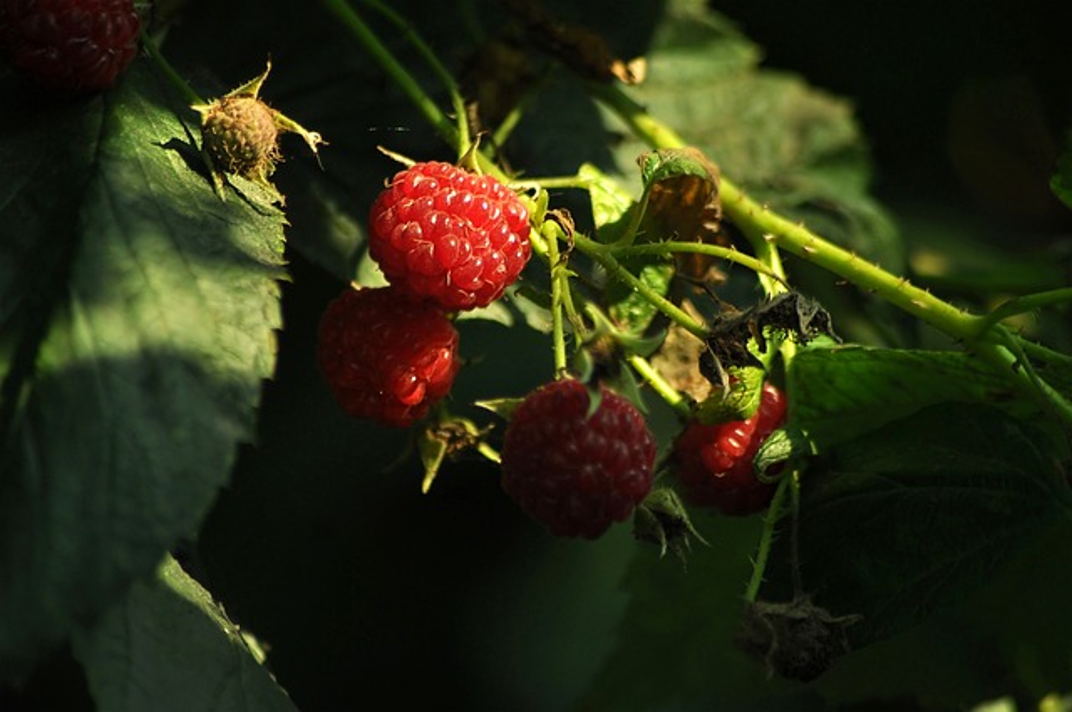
How distant is the green stem at column 845, row 263 from the raspberry at column 449, row 235? (Unit: inches) Best guess: 1.9 inches.
How distant is the green leaf at column 880, row 387 from the berry stalk at column 767, row 538? (Unit: inches) Best guess: 0.9 inches.
How distant is the large green leaf at column 922, row 515 from the thorny stem at column 697, row 250? (Unit: inches) Best guess: 1.7 inches.
Give me the range from the camera to the green stem at column 845, row 263. (Unit: inches) The depth is 11.3 inches.
From this vantage point, how far off is the large green leaf at column 922, row 515? (Unit: inches) 11.4 inches, roughly.
